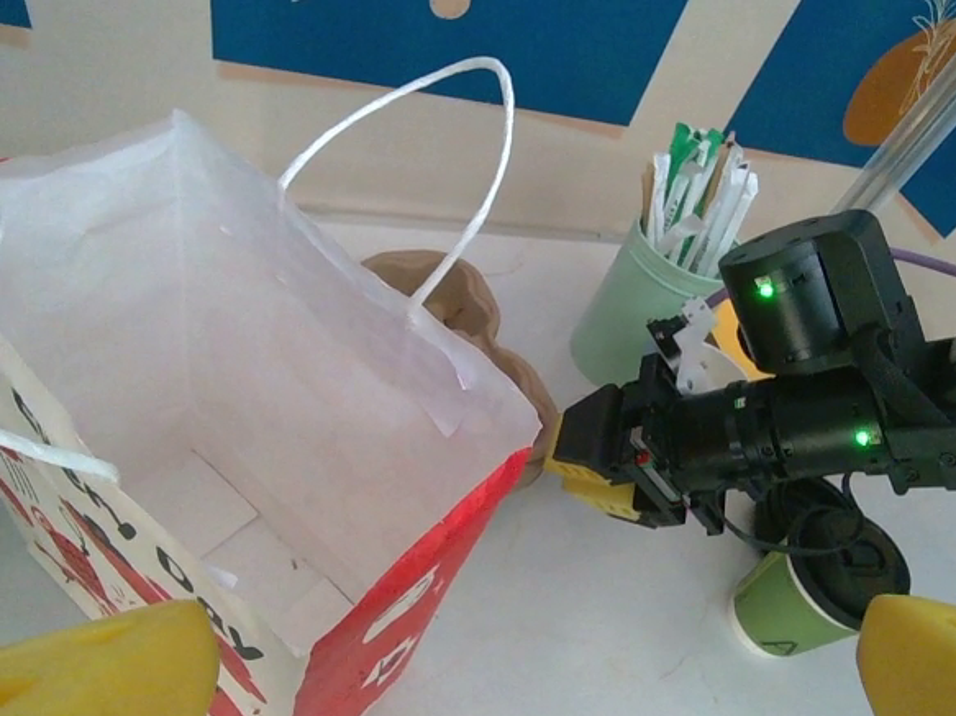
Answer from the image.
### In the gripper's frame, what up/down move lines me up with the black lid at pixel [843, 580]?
It's 21.7 centimeters down.

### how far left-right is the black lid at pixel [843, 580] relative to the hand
About 20.2 centimeters to the right.

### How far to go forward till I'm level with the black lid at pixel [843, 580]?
25.2 centimeters from the fingertips.

